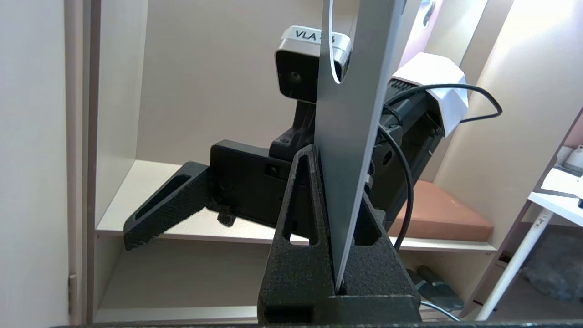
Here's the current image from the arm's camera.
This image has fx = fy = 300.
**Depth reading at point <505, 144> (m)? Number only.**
1.196

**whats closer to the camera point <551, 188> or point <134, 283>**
point <134, 283>

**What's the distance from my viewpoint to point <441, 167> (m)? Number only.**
1.421

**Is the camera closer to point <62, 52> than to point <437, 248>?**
Yes.

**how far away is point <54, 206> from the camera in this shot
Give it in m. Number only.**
0.570

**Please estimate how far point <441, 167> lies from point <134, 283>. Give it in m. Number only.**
1.383

